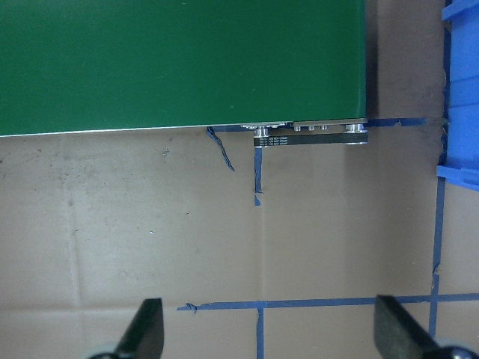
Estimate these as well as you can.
**Question:** What is the remaining forward travel for the fingers to reach the blue bin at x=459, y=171, in inches?
**Answer:** 9.3 in forward.

**Question:** For pointing straight at the blue bin, is the needed shift up or down in the camera frame?
**Answer:** Nudge it up.

**Question:** Must the jaws be moved left so they line up with the blue bin? Reply YES or NO.
**Answer:** NO.

